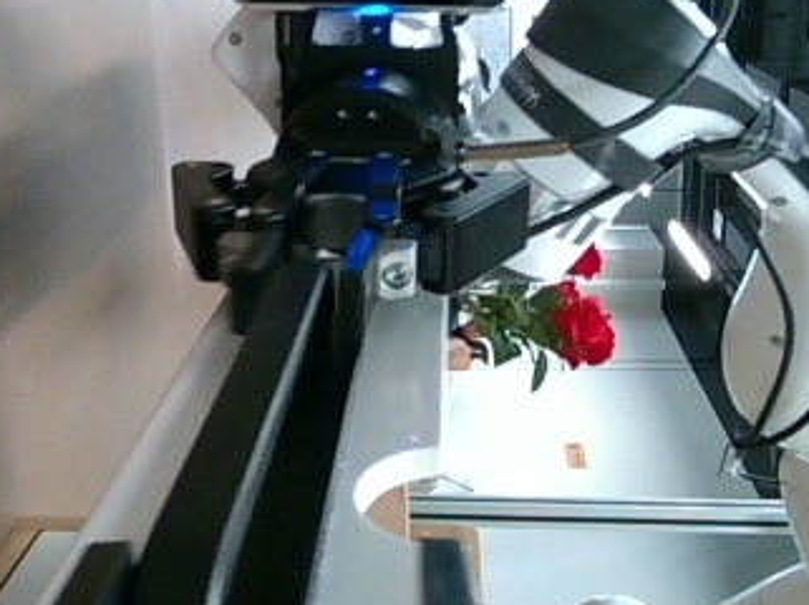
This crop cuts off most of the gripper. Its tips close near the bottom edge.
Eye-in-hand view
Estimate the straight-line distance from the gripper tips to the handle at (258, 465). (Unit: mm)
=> 22 mm
